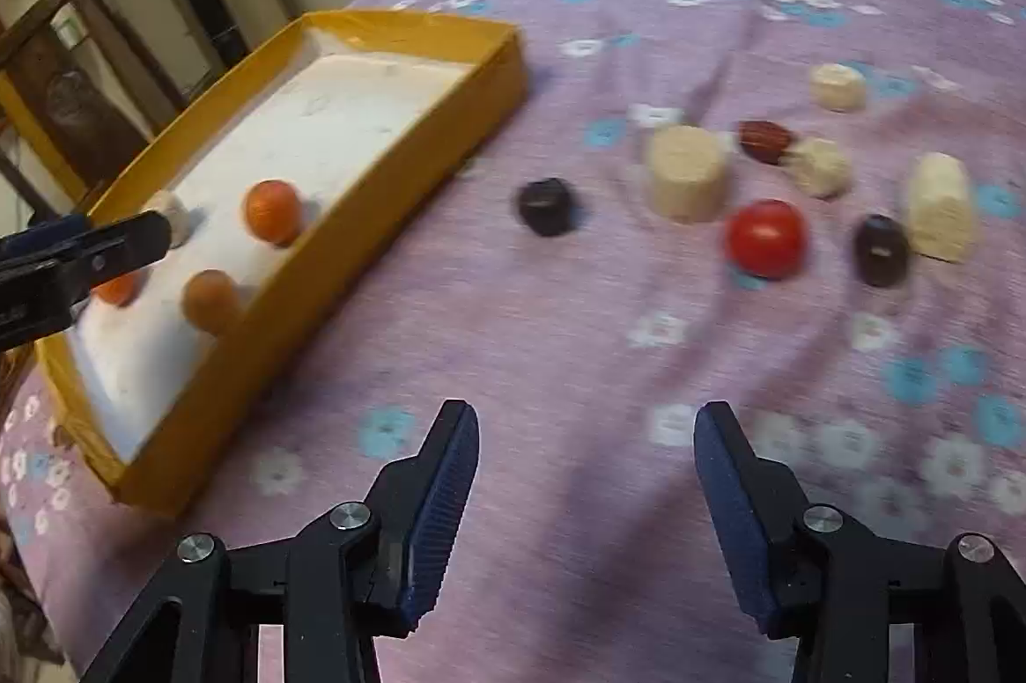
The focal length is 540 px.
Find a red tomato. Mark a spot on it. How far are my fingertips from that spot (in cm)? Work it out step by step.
Where the fingertips would meet: pixel (584, 422), depth ≈ 12.9 cm
Red tomato: pixel (767, 239), depth ≈ 18.5 cm
Ahead = object depth − fingertip depth = 18.5 − 12.9 = 5.6 cm
Right of the fingertips ≈ 6.6 cm
Down from the fingertips ≈ -4.8 cm
Distance = √(ahead² + right² + down²) = √(5.6² + 6.6² + (-4.8)²) = 9.9 cm
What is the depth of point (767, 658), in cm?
12.0
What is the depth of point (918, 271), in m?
0.185
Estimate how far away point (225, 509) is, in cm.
17.5
